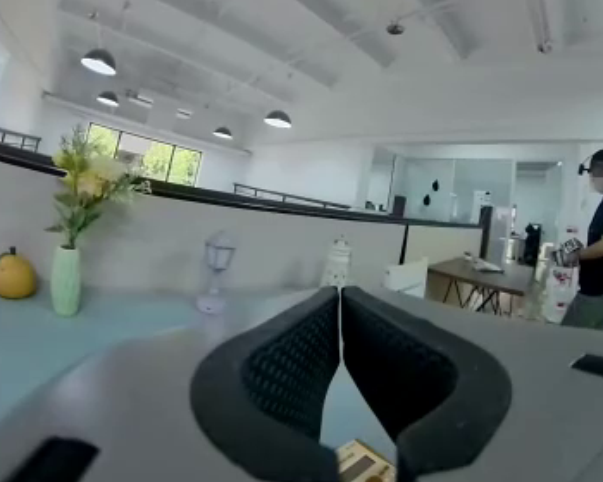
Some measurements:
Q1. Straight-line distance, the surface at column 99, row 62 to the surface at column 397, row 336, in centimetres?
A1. They're about 405.7 cm apart.

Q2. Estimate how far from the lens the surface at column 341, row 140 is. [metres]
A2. Roughly 4.696 m from the viewpoint.

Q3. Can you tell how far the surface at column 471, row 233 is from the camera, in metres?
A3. The surface at column 471, row 233 sits about 2.114 m away.

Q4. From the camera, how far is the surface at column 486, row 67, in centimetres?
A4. It's 262.5 cm away.

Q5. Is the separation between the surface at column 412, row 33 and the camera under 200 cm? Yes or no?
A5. no

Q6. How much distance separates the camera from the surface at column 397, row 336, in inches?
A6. Around 3.3 in.

